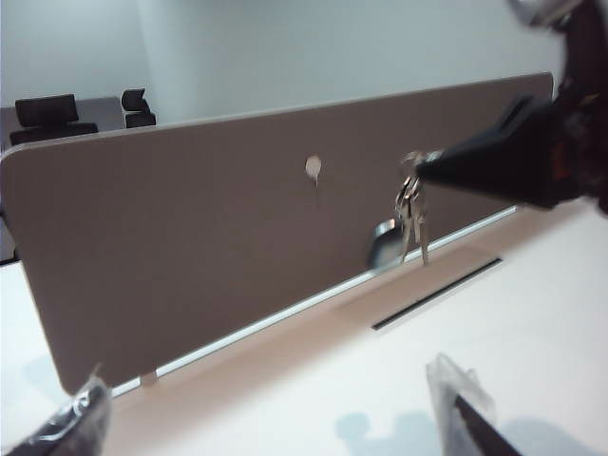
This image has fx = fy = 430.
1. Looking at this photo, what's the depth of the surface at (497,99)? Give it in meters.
0.96 meters.
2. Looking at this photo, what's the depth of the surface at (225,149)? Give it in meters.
0.60 meters.
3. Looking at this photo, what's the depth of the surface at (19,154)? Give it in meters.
0.45 meters.
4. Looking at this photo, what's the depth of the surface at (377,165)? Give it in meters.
0.79 meters.
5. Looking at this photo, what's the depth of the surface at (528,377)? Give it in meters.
0.56 meters.
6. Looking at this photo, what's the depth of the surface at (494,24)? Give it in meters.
1.34 meters.
